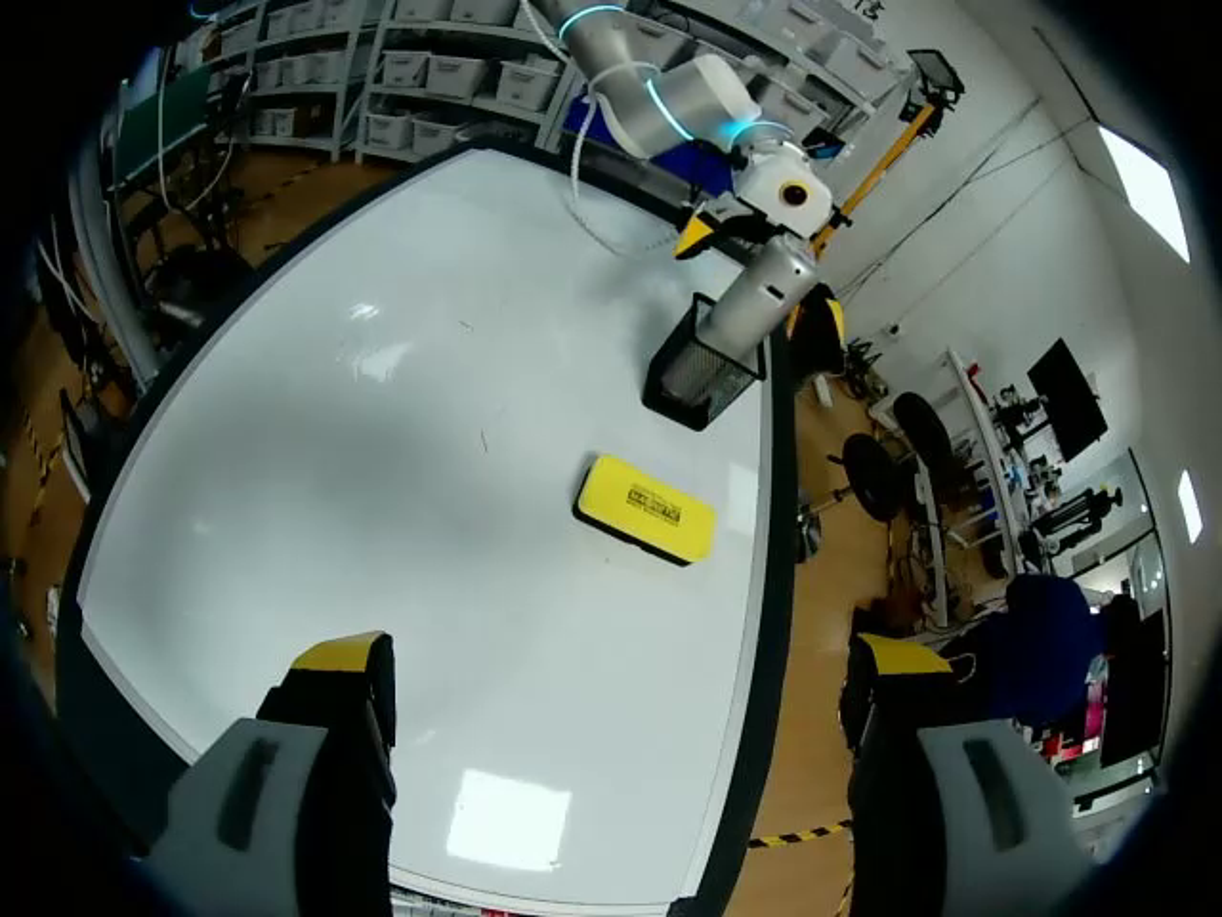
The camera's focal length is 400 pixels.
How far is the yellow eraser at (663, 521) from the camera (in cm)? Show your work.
Actual span ≈ 11.4 cm
Edge pixels: (585, 482), (711, 545)
Apparent span = √((711 - 585)² + (545 - 482)²) = 141 px
Depth = focal length × actual span / apparent span = 400 × 11.4 / 141 = 32.3 cm
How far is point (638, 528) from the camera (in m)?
0.30
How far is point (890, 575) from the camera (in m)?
1.70
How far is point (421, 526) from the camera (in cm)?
25.4
